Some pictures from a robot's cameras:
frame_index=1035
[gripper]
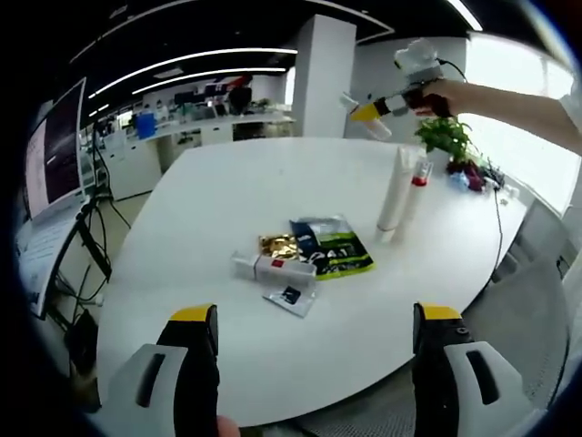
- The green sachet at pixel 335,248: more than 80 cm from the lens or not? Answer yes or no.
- No.
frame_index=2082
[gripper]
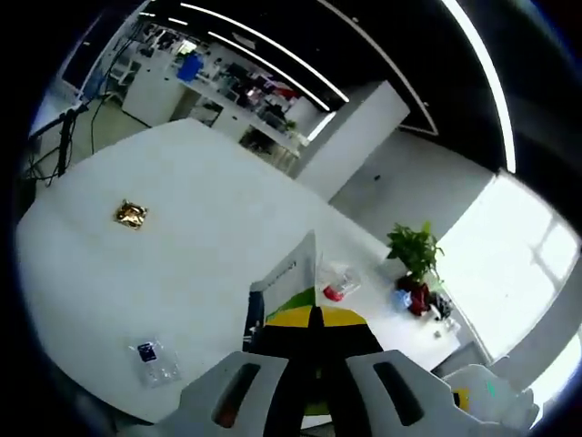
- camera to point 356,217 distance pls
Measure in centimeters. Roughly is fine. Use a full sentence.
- In camera coordinates, point 356,217 has a depth of 323 cm.
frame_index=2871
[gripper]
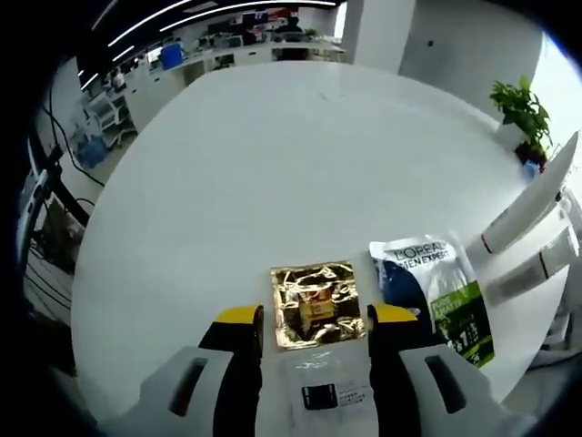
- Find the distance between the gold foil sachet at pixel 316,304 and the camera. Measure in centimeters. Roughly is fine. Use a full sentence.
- The distance between the lens and the gold foil sachet at pixel 316,304 is 13 cm.
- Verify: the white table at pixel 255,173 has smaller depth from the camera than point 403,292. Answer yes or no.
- No.
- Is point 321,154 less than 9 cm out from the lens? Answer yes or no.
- No.
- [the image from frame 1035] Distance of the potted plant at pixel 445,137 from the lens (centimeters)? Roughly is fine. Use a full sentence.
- The depth of the potted plant at pixel 445,137 is 72 cm.
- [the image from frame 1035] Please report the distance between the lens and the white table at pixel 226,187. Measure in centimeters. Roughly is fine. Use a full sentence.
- The depth at the white table at pixel 226,187 is 50 cm.
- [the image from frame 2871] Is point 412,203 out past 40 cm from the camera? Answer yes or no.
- No.
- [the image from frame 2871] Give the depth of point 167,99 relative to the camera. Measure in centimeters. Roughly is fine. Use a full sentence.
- Point 167,99 sits 143 cm from the camera.
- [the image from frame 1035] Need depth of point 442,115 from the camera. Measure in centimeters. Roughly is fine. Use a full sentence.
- The image puts point 442,115 at a depth of 24 cm.
